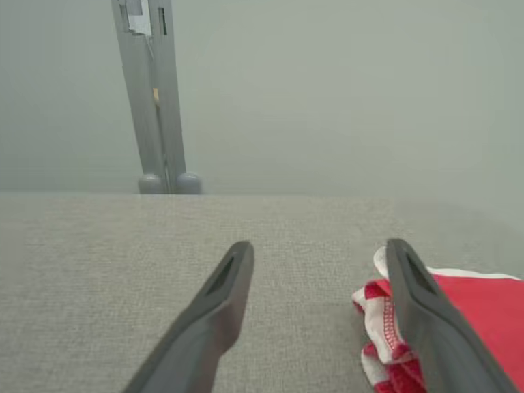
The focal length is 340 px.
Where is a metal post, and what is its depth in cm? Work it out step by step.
Position in the image: (149, 88)
Edges: (127, 90), (177, 82)
Apparent size = √((177 - 127)² + (90 - 82)²) = 51 px
Physical size ≈ 7.7 cm
Depth = focal length × physical size / apparent size = 340 × 7.7 / 51 = 51.3 cm
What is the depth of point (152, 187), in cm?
61.3
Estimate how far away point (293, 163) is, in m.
0.64
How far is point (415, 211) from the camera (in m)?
0.40
